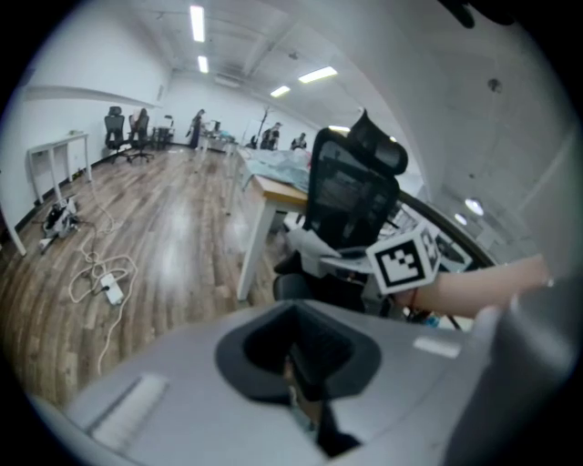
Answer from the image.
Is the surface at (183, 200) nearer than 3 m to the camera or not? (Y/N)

Y

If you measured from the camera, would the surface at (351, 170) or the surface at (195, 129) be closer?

surface at (351, 170)

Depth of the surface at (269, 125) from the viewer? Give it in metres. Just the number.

4.1

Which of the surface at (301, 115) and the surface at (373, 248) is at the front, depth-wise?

surface at (373, 248)

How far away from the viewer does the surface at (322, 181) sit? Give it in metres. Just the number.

0.4

